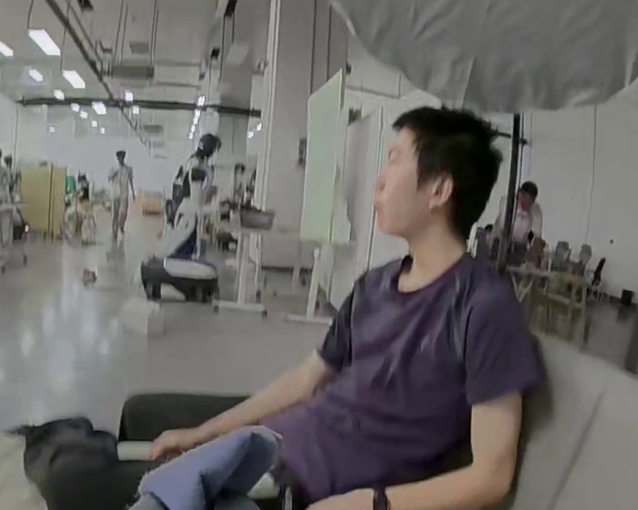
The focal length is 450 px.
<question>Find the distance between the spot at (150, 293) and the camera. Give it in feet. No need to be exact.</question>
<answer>13 ft</answer>
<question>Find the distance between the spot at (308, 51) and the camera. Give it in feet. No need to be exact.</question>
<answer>19 ft</answer>
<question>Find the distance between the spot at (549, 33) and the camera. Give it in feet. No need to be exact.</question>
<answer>3 ft</answer>
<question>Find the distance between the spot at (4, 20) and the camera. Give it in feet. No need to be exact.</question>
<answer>18 ft</answer>
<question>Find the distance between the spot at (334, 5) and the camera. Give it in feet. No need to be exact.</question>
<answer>3 ft</answer>
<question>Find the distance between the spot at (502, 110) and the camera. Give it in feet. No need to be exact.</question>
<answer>3 ft</answer>
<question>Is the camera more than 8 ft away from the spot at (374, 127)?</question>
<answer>Yes</answer>
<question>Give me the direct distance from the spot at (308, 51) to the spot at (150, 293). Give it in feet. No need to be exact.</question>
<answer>13 ft</answer>
